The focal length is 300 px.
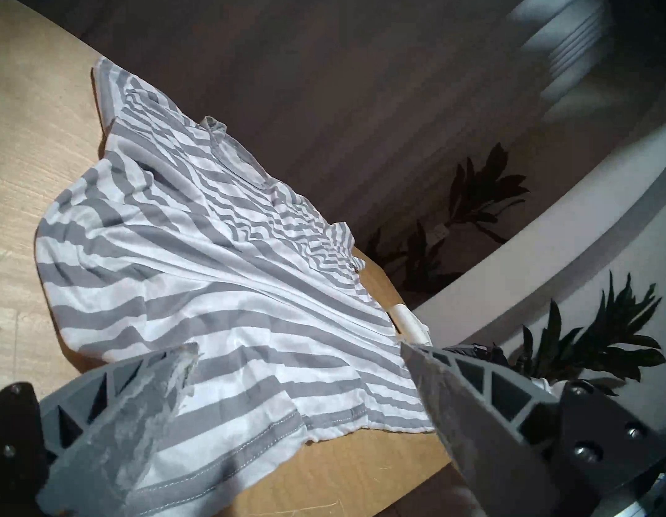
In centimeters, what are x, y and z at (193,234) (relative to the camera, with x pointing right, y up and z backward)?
(-12.5, 2.2, -26.1)

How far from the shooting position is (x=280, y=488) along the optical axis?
6.75 inches

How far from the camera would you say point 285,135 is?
1209 millimetres

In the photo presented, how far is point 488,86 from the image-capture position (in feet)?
4.575

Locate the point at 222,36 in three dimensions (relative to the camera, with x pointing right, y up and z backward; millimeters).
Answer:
(-345, 717, -869)

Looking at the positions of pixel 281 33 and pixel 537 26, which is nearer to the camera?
pixel 281 33

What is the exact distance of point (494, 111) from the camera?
1.525 m

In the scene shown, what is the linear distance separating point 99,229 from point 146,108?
268 millimetres

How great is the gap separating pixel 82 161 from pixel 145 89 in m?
0.239

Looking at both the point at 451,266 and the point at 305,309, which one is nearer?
the point at 305,309

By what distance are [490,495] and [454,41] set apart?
61.04 inches

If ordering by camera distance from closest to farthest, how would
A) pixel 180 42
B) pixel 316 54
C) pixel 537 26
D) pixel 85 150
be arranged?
pixel 85 150, pixel 180 42, pixel 316 54, pixel 537 26

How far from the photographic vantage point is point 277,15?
89.2 centimetres

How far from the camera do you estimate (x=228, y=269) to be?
0.271 metres

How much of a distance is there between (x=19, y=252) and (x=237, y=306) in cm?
13.7

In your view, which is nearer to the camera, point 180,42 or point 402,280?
point 180,42

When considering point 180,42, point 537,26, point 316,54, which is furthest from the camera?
point 537,26

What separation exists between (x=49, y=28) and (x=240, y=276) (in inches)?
17.12

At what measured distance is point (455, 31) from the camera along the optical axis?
1.144m

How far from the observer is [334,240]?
718 mm

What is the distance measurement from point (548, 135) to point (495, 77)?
2.004 ft

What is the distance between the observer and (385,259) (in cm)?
166.4

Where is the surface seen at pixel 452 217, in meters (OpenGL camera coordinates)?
(0.633, 0.218, -1.601)
